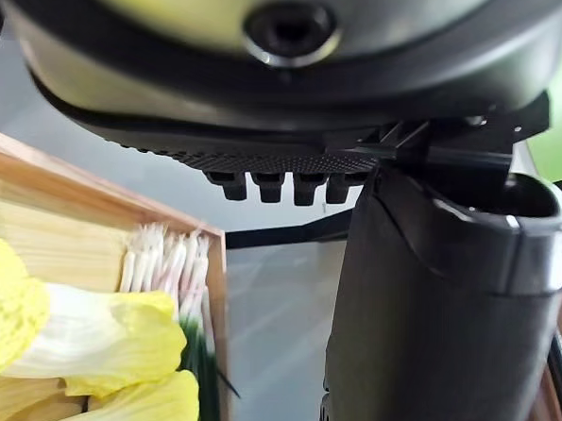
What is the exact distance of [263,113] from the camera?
49 mm

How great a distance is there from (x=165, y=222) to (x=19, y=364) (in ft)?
0.797

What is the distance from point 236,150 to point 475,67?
46 mm

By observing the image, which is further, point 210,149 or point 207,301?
point 207,301

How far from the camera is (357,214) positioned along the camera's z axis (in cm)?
7.1

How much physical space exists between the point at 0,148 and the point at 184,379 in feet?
0.903

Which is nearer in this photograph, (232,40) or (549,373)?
(232,40)

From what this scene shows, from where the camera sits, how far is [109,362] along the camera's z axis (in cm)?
23.7

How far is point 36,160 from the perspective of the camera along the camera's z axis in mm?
234

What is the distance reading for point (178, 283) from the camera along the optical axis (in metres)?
0.416

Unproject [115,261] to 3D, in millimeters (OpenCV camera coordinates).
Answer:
(-195, 60, 336)

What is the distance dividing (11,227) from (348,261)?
0.283 meters

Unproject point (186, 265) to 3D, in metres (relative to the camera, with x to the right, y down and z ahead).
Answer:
(-0.148, 0.088, 0.442)

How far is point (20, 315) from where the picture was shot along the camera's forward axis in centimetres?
16.5

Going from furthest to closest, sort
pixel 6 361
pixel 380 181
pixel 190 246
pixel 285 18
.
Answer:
pixel 190 246
pixel 6 361
pixel 380 181
pixel 285 18

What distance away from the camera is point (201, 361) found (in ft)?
1.392

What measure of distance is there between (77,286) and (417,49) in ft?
1.117

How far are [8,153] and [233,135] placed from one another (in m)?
0.252

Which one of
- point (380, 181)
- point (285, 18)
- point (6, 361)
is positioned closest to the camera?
point (285, 18)

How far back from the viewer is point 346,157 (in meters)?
0.067

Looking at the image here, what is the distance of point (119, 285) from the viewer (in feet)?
1.098

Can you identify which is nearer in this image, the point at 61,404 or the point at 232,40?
the point at 232,40

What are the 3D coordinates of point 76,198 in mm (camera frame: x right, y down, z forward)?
(-202, -11, 283)
